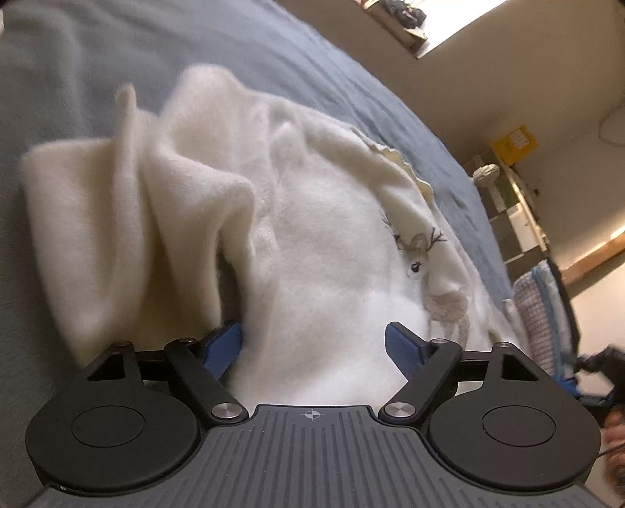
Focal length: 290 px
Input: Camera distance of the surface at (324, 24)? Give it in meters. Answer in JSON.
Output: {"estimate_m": 1.053}
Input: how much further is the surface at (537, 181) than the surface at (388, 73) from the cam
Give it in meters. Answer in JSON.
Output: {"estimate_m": 0.255}
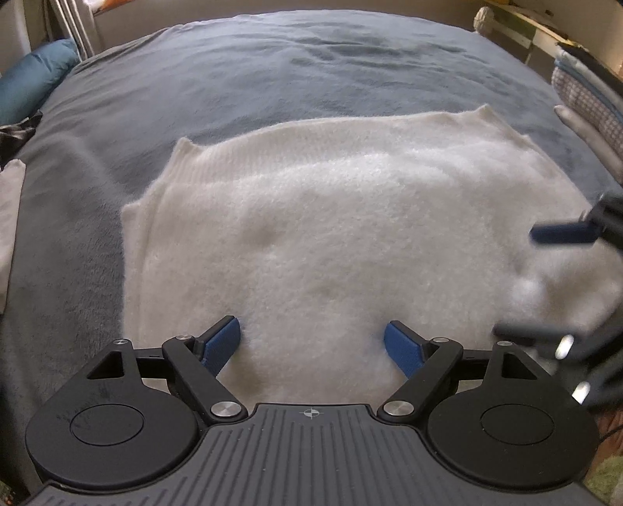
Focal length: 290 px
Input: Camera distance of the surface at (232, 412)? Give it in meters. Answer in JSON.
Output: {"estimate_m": 0.062}
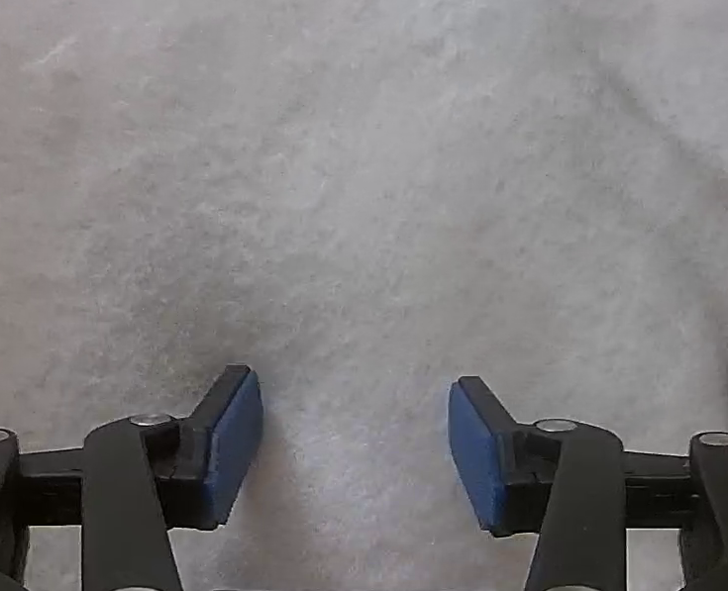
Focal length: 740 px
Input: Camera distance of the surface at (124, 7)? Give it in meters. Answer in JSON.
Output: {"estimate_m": 0.194}
